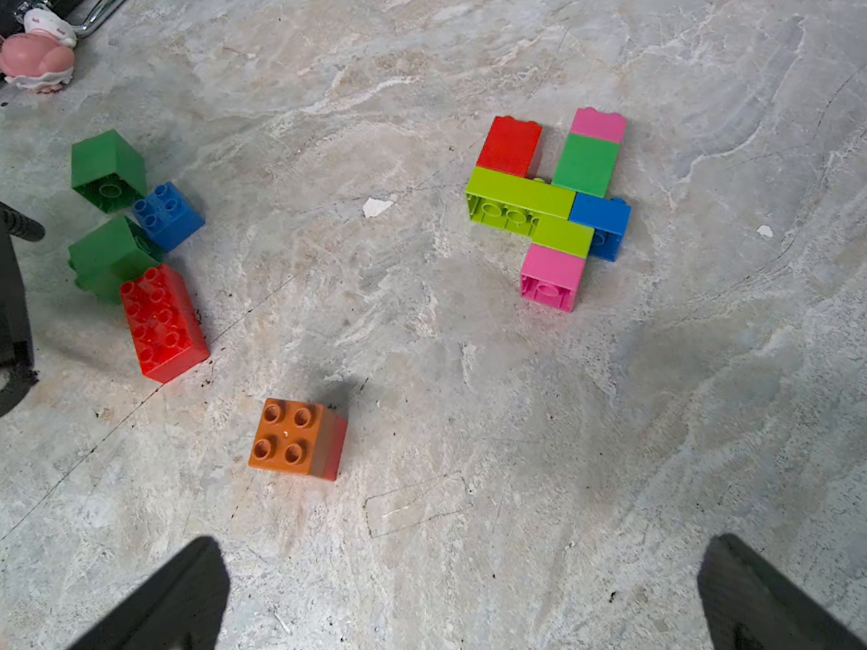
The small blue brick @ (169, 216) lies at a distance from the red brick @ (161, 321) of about 8cm.
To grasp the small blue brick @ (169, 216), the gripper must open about 3cm.
